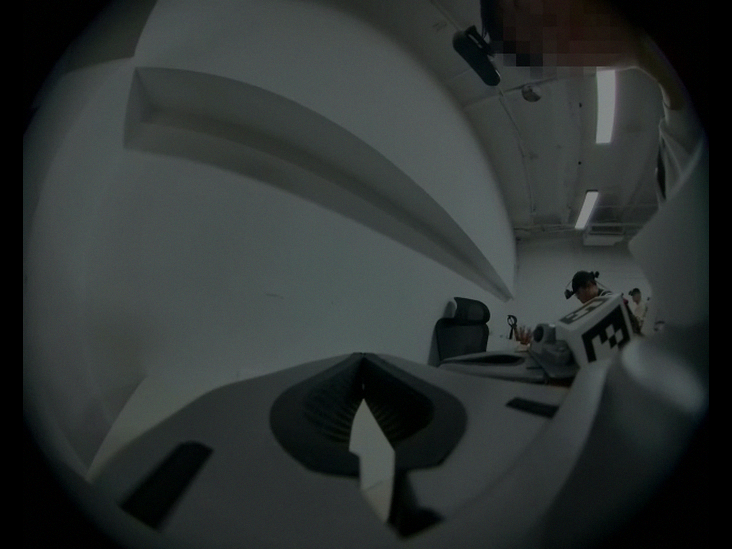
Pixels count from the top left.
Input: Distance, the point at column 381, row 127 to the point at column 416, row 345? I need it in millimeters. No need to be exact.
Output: About 949 mm.
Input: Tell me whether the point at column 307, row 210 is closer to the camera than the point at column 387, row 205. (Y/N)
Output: Y.
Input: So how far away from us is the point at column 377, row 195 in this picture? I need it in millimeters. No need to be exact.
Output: About 603 mm.
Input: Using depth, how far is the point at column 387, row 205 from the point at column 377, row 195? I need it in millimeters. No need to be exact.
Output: About 65 mm.
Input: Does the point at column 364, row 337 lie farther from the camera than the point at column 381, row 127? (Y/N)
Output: Y.
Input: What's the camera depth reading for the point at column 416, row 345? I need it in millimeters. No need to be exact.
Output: About 791 mm.
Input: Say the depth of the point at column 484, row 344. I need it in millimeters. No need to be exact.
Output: About 982 mm.
